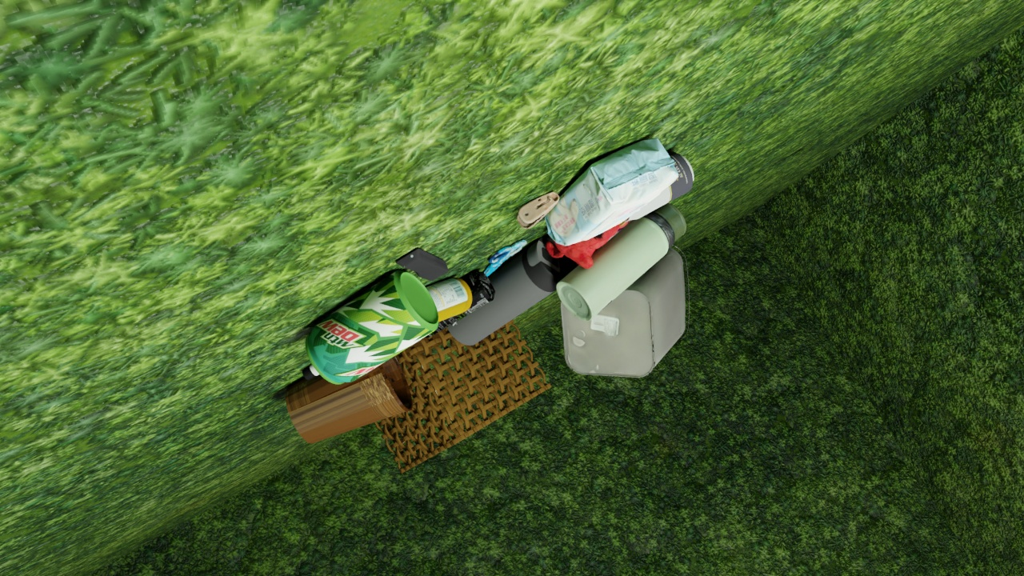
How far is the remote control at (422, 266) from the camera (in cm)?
87.3
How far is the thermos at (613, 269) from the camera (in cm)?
114.4
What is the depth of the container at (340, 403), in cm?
118.7
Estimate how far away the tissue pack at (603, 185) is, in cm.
94.0
